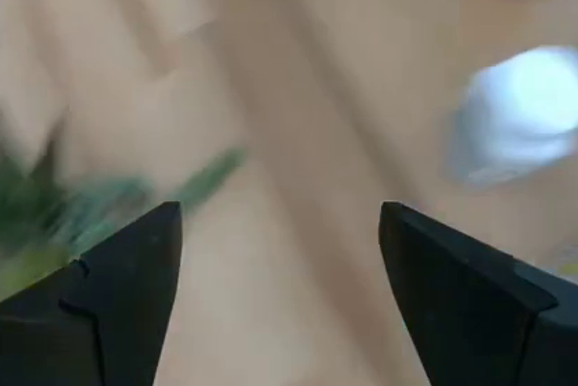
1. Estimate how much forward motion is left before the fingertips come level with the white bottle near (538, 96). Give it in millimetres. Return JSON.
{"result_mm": 88}
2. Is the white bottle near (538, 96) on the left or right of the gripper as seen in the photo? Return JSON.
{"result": "right"}
